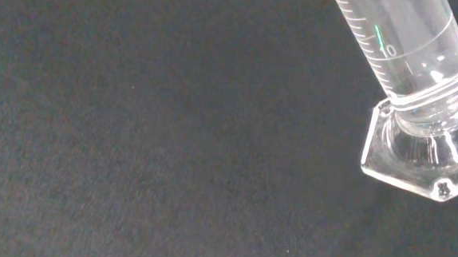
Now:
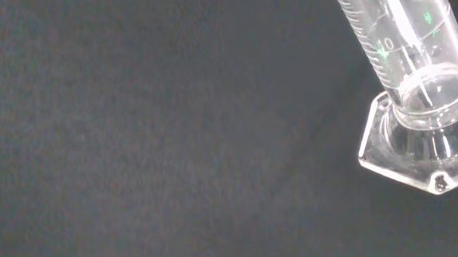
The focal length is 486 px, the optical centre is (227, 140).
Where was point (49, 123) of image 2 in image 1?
[46, 187]
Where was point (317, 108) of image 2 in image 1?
[371, 186]
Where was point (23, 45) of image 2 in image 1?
[25, 96]
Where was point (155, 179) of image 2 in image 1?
out of view
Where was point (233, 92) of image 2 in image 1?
[262, 160]
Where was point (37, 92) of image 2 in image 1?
[36, 150]
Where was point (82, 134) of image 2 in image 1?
[82, 202]
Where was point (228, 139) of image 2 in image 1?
[257, 219]
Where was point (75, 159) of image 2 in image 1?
[71, 232]
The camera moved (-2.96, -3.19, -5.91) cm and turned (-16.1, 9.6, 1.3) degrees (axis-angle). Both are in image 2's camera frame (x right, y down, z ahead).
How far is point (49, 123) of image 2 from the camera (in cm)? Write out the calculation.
Match in image 1: (46, 187)
Lens distortion: small
With the camera's turn undone = (46, 187) rotated by (16.1, -9.6, -1.3) degrees = (-58, 53)
Disparity in x = -58 - 49 = -107 px
Pixels from centre = -58 - 227 = -285 px
Depth = (focal length * move right - pixels from centre * move ahead) / disparity = (486 * (-2.96) - (-285) * (-5.91)) / (-107) = (-1438.56 - 1684.35) / (-107) = -3122.91 / (-107) = 29.2 cm
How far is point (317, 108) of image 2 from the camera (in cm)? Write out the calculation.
Match in image 1: (371, 186)
Lens distortion: small
With the camera's turn undone = (371, 186) rotated by (16.1, -9.6, -1.3) degrees = (286, 46)
Disparity in y = 46 - 108 = -62 px
Pixels from centre = 46 - 140 = -94 px
Depth = (focal length * move down - pixels from centre * move ahead) / disparity = (486 * (-3.19) - (-94) * (-5.91)) / (-62) = (-1550.34 - 555.54) / (-62) = -2105.88 / (-62) = 34.0 cm
